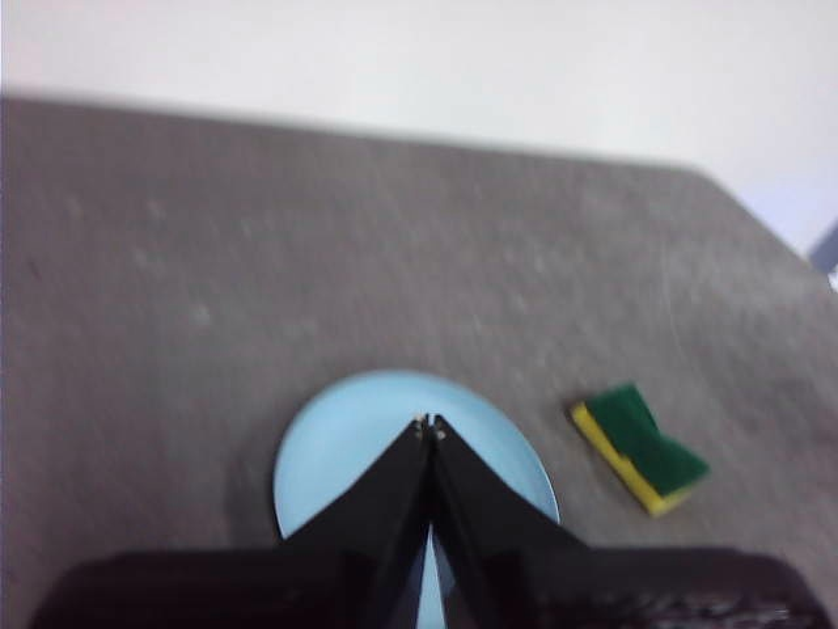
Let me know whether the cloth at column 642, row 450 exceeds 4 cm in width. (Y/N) Y
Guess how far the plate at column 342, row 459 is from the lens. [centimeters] 43.6 cm or so.
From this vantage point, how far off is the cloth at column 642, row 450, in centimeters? Roughly 49.5 cm.
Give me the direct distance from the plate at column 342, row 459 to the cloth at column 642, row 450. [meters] Close to 0.248 m.
